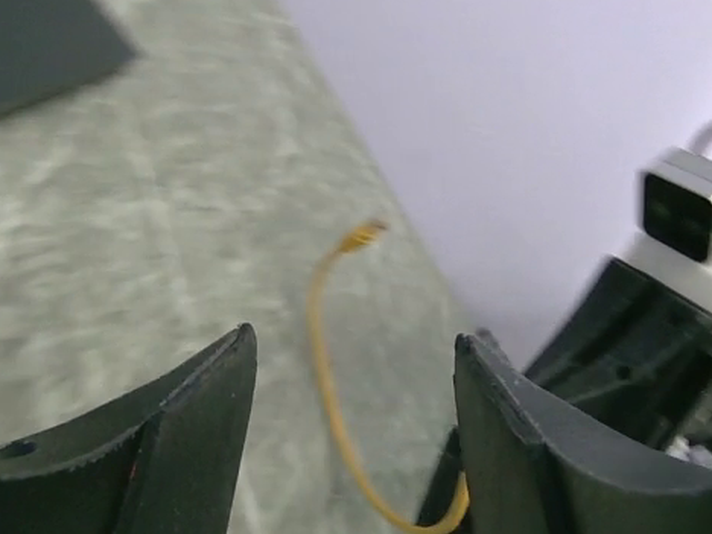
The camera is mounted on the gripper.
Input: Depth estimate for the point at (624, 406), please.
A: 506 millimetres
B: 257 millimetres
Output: B
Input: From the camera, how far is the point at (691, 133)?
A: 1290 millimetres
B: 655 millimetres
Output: B
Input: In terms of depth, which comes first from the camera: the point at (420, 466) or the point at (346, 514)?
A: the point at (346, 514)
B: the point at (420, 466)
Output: A
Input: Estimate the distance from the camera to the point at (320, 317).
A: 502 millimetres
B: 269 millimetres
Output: A
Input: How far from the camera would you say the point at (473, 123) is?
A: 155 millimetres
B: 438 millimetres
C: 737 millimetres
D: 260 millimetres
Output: C
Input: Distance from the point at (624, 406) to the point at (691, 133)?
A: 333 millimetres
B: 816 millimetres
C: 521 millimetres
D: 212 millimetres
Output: C
